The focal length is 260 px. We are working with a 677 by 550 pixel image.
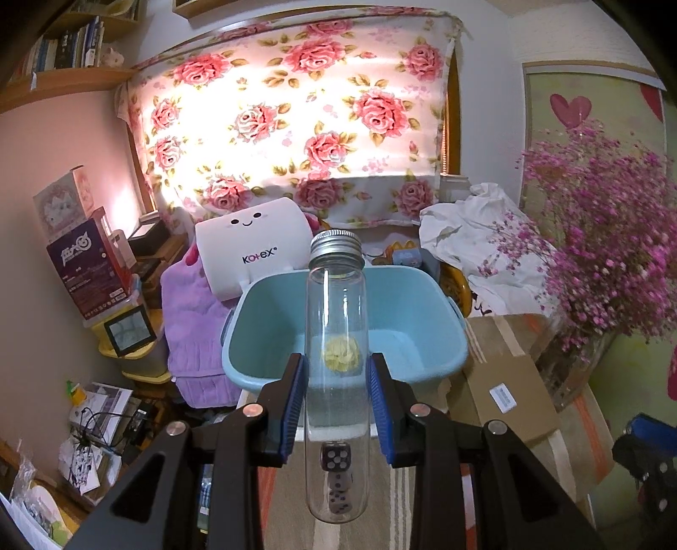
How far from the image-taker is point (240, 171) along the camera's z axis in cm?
93.9

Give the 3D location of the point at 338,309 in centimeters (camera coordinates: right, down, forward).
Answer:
(0.2, 0.7, 11.9)

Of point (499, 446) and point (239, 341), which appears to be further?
point (239, 341)

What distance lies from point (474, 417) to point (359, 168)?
94.6 cm

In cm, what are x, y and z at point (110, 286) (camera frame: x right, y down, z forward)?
(-73.5, -2.3, 62.1)

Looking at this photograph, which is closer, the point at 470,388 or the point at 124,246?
the point at 470,388

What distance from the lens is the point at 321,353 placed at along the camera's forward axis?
11.3 cm

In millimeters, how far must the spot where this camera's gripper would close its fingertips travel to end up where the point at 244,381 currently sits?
196

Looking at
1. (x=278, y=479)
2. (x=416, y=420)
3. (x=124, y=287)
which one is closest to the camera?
(x=416, y=420)

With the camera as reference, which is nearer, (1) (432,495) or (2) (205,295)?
(1) (432,495)

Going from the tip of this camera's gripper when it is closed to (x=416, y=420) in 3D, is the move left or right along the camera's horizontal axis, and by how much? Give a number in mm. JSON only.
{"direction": "right", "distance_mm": 26}

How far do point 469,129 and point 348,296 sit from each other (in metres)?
1.165

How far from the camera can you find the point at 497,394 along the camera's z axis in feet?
0.957

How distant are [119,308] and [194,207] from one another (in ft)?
1.812

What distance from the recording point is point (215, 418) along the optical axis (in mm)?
747

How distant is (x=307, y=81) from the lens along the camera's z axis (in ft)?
2.439

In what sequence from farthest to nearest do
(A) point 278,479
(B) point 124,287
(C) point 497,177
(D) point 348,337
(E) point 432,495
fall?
(C) point 497,177 → (B) point 124,287 → (A) point 278,479 → (D) point 348,337 → (E) point 432,495

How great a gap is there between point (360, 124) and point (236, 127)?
19.44 inches

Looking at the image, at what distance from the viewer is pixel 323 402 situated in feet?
0.353

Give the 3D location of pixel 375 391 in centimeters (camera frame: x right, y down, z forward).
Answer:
(1.7, 3.9, 9.7)

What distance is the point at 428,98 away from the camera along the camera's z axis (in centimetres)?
77.0

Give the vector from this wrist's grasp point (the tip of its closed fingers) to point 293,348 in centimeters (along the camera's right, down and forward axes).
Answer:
(-8.2, 7.7, 38.5)

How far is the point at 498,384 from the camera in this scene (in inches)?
11.95

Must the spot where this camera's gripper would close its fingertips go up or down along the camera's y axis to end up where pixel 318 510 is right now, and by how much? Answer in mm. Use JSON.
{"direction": "down", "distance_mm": 63}

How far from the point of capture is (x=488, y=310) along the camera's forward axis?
2.133 feet

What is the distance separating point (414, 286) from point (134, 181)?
53.04 inches

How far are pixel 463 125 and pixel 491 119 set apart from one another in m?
0.157
